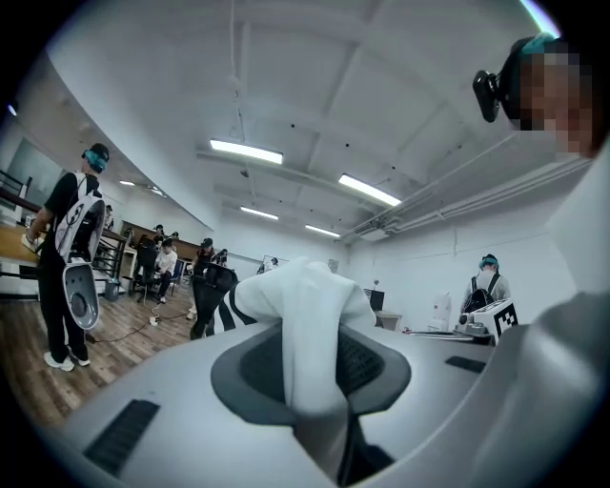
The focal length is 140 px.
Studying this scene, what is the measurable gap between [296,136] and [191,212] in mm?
3902

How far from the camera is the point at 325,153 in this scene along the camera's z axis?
2.79m

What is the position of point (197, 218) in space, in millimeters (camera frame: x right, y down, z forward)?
(-3791, -910, 4286)

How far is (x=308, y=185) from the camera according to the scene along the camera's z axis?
3.58 metres

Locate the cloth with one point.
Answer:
(310, 324)

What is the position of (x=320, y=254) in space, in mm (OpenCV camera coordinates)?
(590, 387, 5958)

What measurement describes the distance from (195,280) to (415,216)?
446.7 centimetres

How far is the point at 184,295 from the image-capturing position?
2.95m

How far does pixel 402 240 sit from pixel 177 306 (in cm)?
585.0

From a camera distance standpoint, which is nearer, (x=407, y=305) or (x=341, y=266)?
(x=407, y=305)

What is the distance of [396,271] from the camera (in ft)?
11.93

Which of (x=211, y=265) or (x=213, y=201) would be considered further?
(x=213, y=201)

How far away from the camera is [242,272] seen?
210.78 inches

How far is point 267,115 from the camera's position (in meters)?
2.12

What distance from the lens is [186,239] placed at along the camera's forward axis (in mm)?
4478

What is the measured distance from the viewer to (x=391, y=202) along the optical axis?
8.050 ft

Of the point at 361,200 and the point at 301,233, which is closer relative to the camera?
the point at 361,200

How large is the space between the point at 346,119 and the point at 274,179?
8.274 feet
